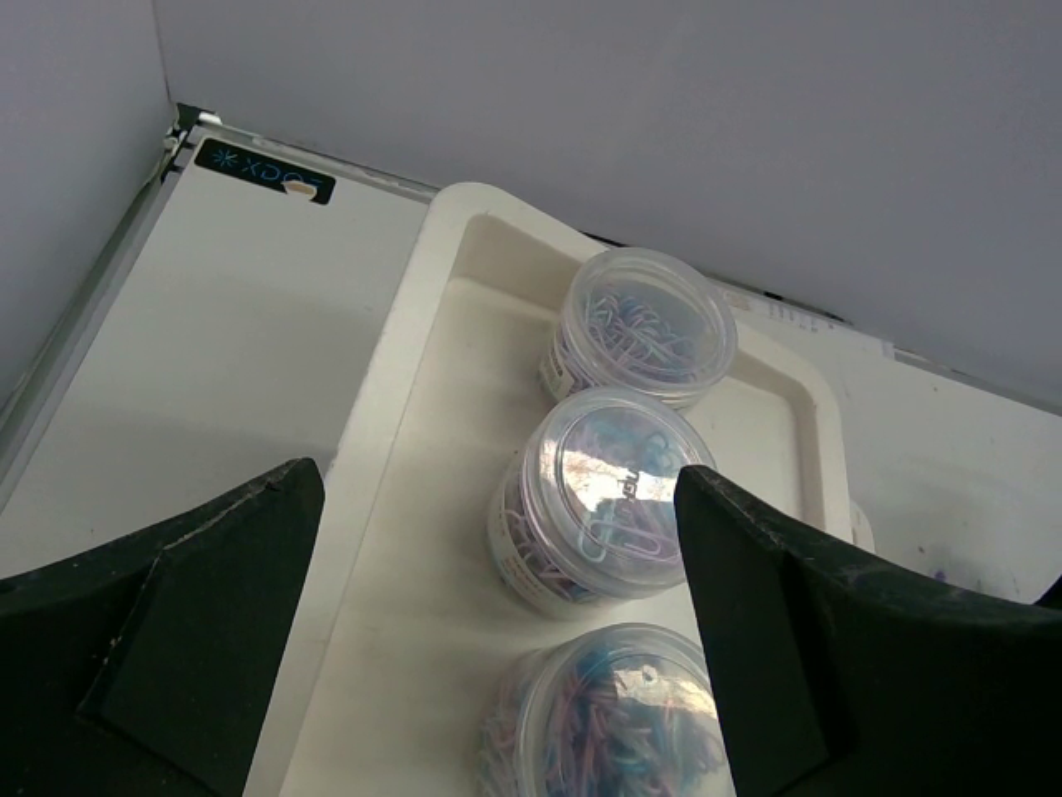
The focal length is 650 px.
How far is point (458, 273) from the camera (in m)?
0.249
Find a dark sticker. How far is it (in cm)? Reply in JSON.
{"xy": [253, 166], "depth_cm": 55.0}
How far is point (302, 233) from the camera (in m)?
0.534
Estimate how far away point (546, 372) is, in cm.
23.4
